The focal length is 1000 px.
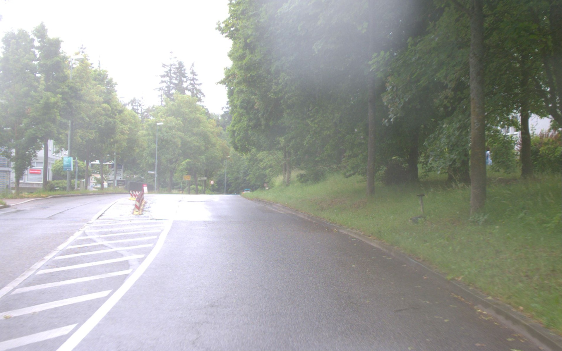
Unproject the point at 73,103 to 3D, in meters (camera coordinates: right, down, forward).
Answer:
(-11.46, -3.77, 55.99)

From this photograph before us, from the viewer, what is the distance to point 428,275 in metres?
13.0

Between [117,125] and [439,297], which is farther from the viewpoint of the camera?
[117,125]

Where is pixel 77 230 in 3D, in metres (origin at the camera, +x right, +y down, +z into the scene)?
(-4.07, 1.18, 20.25)

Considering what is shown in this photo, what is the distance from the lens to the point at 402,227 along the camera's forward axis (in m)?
18.6

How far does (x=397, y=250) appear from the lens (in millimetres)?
16125

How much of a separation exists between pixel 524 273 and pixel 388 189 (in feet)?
65.7

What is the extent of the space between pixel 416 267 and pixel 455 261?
44.0 inches

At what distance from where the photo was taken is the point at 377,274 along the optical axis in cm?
1312

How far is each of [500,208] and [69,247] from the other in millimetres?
7529

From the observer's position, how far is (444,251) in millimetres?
13941

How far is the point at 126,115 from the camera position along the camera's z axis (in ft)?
249

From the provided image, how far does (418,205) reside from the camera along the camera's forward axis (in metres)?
23.7

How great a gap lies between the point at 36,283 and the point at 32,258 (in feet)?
9.38

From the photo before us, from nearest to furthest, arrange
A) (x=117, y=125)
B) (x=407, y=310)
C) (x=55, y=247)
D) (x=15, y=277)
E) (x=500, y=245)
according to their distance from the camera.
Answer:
(x=407, y=310) < (x=15, y=277) < (x=500, y=245) < (x=55, y=247) < (x=117, y=125)

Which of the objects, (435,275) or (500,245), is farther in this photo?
(500,245)

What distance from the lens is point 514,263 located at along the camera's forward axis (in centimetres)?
1232

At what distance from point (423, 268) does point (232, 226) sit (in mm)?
9308

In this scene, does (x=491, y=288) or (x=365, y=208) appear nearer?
(x=491, y=288)

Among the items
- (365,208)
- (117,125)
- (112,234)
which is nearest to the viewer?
(112,234)

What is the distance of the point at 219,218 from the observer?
26.3 metres

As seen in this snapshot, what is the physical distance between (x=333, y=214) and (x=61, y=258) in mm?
12103

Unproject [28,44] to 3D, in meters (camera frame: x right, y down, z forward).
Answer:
(-14.19, -7.21, 56.86)
